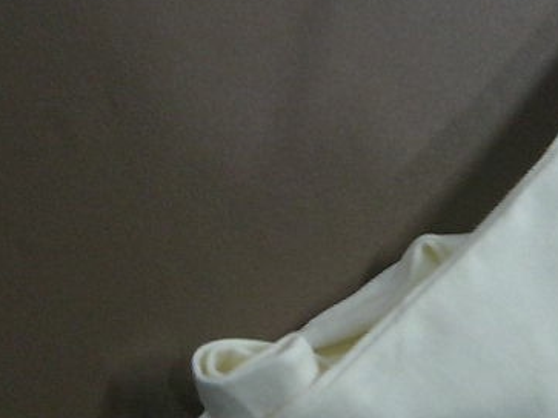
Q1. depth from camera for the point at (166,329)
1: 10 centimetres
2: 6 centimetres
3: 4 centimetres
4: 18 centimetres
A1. 4: 18 centimetres

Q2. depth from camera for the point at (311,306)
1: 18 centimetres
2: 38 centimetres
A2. 1: 18 centimetres

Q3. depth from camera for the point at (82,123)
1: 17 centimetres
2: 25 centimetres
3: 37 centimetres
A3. 1: 17 centimetres

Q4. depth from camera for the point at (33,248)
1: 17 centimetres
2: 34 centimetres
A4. 1: 17 centimetres

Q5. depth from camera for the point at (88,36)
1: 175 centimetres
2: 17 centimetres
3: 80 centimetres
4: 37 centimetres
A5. 2: 17 centimetres

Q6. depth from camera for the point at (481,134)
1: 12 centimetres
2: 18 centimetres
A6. 2: 18 centimetres

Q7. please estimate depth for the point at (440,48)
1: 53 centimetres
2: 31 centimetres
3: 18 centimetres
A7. 3: 18 centimetres

